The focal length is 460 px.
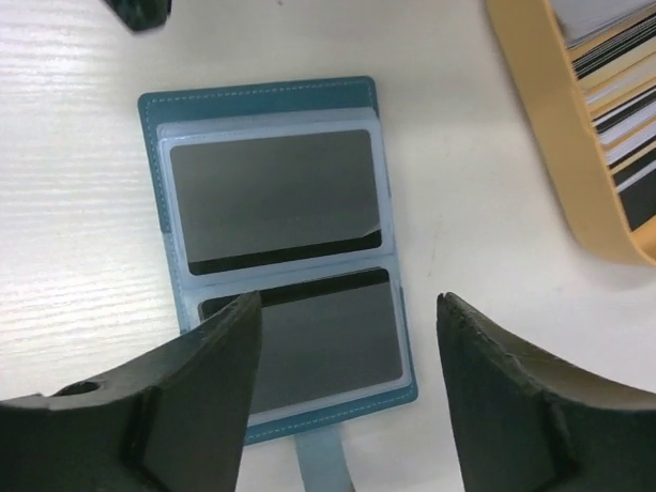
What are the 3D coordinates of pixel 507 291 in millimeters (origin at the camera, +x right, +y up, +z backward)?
(96, -24, -240)

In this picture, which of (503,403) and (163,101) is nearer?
(503,403)

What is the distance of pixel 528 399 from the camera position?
69 mm

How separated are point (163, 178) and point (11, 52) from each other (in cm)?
7.4

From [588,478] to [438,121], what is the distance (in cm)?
19.5

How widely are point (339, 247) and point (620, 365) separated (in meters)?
0.185

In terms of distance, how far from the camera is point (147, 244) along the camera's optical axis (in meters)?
0.202

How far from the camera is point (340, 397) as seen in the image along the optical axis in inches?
8.43

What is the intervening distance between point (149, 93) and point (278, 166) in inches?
2.40

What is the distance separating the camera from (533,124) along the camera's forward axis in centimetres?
22.7

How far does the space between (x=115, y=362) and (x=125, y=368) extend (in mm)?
127

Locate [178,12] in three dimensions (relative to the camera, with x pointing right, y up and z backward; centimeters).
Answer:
(-6.3, 9.9, -20.0)

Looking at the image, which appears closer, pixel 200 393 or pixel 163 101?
pixel 200 393

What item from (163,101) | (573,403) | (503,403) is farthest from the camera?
(163,101)

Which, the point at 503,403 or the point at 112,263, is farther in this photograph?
the point at 112,263

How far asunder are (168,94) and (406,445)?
199 mm

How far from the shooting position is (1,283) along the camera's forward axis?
191 mm

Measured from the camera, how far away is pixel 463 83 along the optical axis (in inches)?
9.00

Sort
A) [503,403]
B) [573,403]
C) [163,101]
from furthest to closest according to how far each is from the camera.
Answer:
[163,101] → [503,403] → [573,403]

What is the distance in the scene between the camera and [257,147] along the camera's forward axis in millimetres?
200

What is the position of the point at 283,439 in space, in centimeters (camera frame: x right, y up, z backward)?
(-2.1, -9.1, -21.9)

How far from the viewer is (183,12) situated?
200 mm

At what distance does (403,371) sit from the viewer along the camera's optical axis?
0.722 feet
